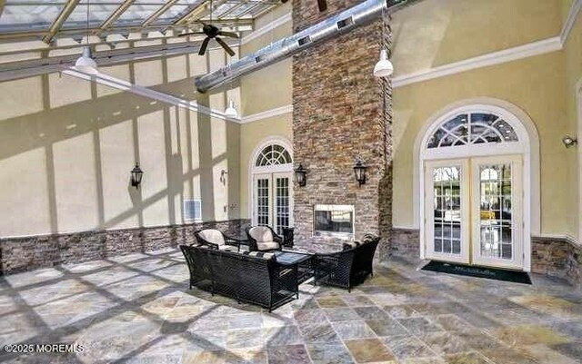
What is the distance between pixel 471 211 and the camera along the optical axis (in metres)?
6.68

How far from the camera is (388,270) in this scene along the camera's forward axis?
630cm

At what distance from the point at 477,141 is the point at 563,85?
1.58m

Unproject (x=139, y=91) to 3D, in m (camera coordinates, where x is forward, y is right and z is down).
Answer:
(8.17, -3.76, -2.26)

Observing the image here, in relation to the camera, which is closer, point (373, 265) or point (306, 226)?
point (373, 265)

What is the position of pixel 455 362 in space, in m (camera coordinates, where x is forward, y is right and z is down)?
(3.03, 1.51, 1.67)

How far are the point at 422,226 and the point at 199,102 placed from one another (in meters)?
6.90

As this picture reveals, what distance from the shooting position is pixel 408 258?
7285 mm

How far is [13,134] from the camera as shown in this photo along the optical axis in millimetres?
6164

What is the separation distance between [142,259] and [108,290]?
2.26 m

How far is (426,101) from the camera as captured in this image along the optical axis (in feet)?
23.8

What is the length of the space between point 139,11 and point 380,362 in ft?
22.9

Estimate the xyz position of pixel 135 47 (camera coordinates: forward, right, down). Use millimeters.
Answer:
(7887, -3733, -3222)

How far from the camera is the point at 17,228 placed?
624 centimetres

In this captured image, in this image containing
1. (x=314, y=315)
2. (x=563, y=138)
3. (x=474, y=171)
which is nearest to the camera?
(x=314, y=315)

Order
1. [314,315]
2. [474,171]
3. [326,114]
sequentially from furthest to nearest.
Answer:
1. [326,114]
2. [474,171]
3. [314,315]

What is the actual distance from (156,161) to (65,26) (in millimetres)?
3466

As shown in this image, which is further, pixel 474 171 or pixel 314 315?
pixel 474 171

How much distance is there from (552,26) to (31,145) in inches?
388

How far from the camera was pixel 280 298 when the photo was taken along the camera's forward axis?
177 inches

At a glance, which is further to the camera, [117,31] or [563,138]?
[117,31]

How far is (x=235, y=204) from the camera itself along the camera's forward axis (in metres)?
10.6

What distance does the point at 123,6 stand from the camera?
18.0 ft
